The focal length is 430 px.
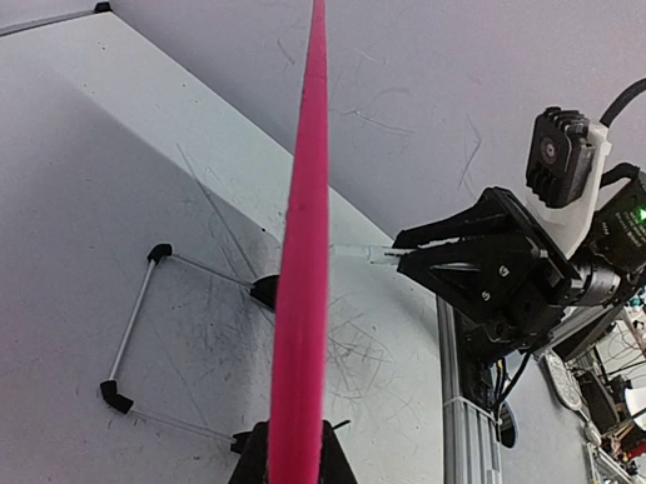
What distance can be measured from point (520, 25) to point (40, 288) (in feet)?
2.158

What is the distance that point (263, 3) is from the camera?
1.841ft

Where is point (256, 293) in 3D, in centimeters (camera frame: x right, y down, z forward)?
(-6.4, 5.0, 40.5)

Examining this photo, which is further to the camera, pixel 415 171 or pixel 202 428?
pixel 415 171

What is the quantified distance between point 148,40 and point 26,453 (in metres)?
0.593

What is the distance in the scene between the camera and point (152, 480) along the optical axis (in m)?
0.232

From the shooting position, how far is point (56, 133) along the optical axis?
345 mm

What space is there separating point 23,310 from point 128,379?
8.8cm

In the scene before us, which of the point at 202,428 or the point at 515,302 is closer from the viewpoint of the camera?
the point at 515,302

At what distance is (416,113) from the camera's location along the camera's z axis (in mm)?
618

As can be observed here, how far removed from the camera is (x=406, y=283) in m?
0.645

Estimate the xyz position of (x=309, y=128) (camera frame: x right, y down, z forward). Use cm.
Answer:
(-0.3, -2.3, 8.4)

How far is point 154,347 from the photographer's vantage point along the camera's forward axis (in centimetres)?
29.8

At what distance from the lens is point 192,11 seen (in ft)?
1.899

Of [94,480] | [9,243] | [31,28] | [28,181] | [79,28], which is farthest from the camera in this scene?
[79,28]

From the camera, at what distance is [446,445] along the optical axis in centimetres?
46.0

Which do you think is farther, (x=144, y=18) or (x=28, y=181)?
(x=144, y=18)

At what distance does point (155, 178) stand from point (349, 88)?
0.339 m

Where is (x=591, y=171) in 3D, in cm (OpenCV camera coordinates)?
(15.6, -3.8, 21.1)

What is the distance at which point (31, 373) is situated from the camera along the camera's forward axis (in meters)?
0.217

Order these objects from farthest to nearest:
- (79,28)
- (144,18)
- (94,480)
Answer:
(144,18)
(79,28)
(94,480)

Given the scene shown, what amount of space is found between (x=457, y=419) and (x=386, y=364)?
0.127 metres

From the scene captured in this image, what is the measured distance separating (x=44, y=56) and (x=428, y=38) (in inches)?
20.27
